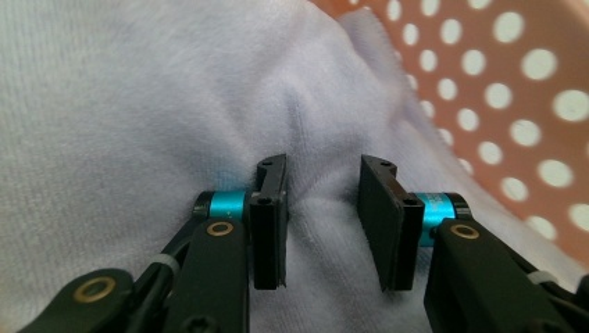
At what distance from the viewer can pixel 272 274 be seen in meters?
0.079

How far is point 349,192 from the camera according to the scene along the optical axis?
0.123 meters

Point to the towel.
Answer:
[209,104]

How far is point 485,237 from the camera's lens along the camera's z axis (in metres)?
0.067
